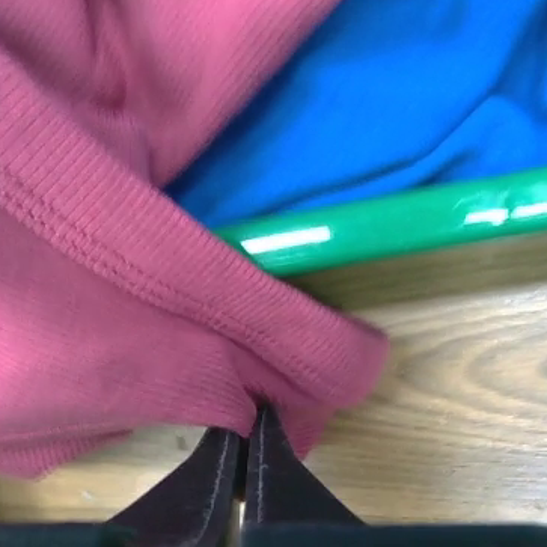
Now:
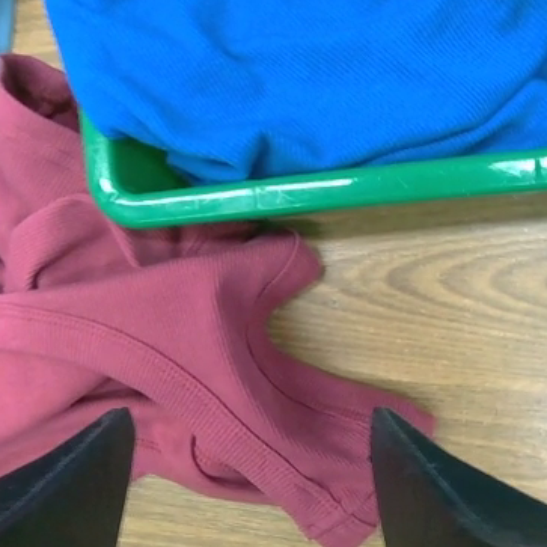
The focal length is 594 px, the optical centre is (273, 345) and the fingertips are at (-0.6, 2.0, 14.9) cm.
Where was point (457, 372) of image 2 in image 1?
[434, 500]
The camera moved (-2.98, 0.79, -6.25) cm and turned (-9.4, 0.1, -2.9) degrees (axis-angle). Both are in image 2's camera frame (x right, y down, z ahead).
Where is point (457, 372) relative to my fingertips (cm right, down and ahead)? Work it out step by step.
Match in image 1: (434, 500)
Lens distortion: small
With the camera's turn undone = (434, 500) rotated by (9.4, -0.1, 2.9) degrees = (423, 407)
Parallax in y = 407 - 372 = 35 px
Pixels from centre = 407 - 345 = 62 px
Depth = (focal length × move down - pixels from centre × move ahead) / parallax = (594 × 0.79 - 62 × (-6.25)) / 35 = (469.26 - (-387.5)) / 35 = 856.76 / 35 = 24.5 cm
Right of the camera = (x - centre x) × depth / focal length = (457 - 273) × 24.5 / 594 = 7.6 cm
Down from the camera = (y - centre y) × depth / focal length = (372 - 345) × 24.5 / 594 = 1.1 cm
From the fingertips = (right, down, depth) - fingertips = (7.6, 1.1, 24.5) - (-0.6, 2.0, 14.9) = (8.2, -0.9, 9.6) cm
Between the fingers? no
